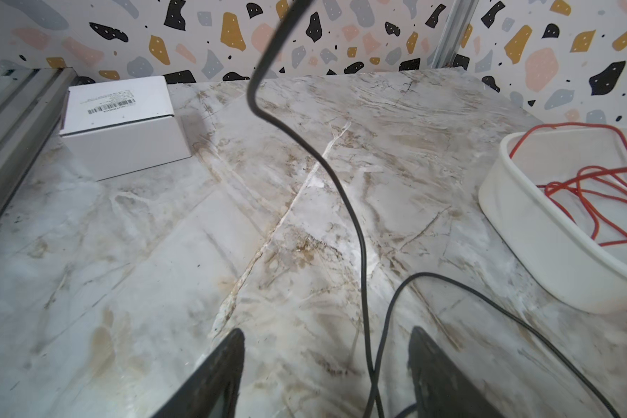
Query: I'm trying to aim at the white box near (121, 127) — tell me the sideways and up/down shift.
A) left by 18.8 cm, down by 4.7 cm B) right by 18.8 cm, up by 4.7 cm C) right by 18.8 cm, down by 4.7 cm D) left by 18.8 cm, up by 4.7 cm
Result: D
